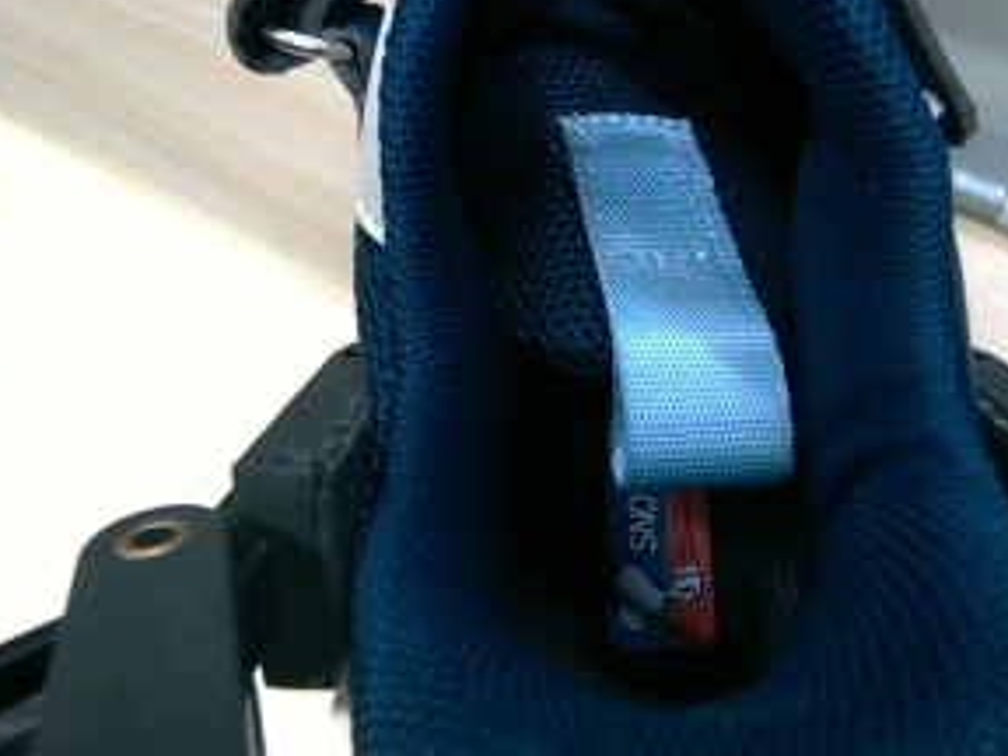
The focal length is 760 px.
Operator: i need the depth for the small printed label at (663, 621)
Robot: The camera's distance to the small printed label at (663, 621) comes out to 81 mm.
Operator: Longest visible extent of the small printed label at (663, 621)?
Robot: The longest measurement of the small printed label at (663, 621) is around 17 mm.
